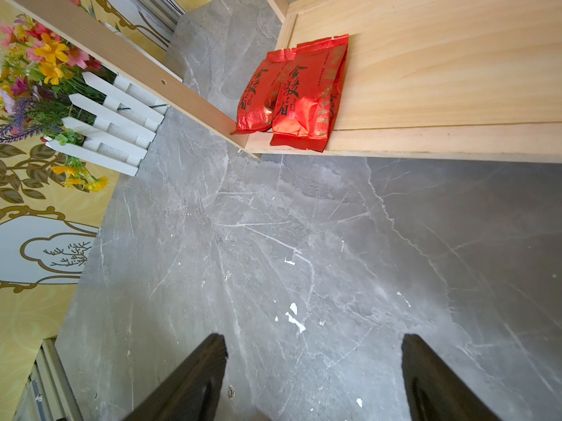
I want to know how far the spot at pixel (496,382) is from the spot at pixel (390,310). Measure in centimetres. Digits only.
6.6
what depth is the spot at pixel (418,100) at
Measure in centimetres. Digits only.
17.1
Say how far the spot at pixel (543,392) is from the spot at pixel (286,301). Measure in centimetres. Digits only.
17.5
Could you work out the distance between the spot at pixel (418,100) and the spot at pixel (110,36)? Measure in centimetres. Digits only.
22.4
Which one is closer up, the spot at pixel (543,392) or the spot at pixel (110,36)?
spot at pixel (543,392)
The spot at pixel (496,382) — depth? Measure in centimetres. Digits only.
12.2
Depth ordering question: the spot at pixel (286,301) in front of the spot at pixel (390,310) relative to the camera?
No
